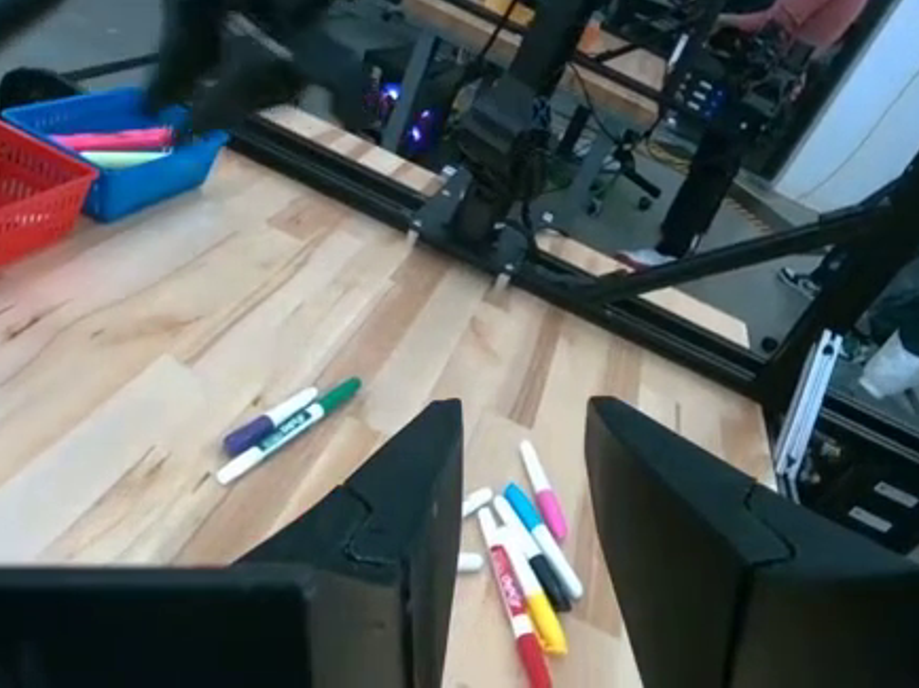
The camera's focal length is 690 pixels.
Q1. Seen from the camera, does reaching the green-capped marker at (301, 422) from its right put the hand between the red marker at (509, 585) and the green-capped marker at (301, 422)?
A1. Yes.

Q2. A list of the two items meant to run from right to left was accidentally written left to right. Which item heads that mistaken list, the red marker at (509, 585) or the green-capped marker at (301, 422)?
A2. The green-capped marker.

